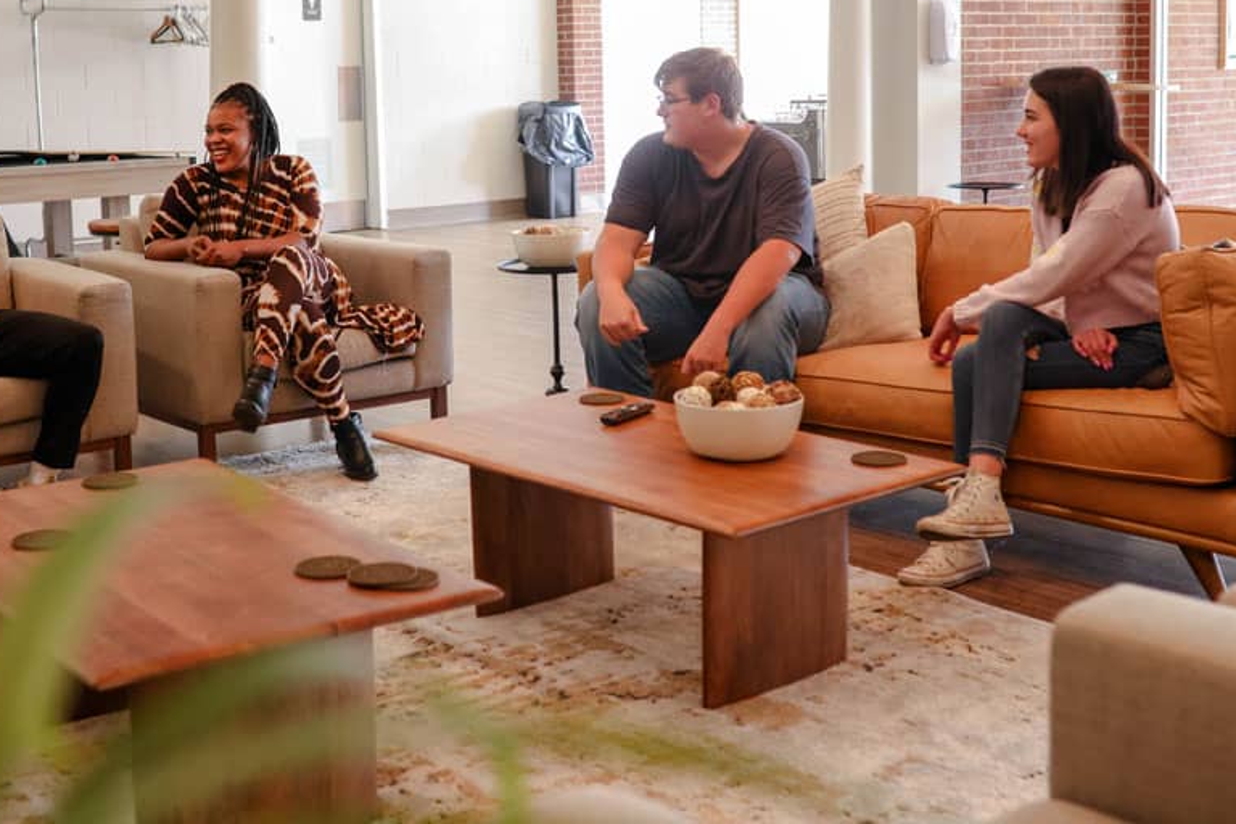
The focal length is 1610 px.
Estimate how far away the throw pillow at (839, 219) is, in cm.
440.2
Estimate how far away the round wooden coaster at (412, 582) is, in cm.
239.6
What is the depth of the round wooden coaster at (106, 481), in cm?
288.3
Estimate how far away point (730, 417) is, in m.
3.037
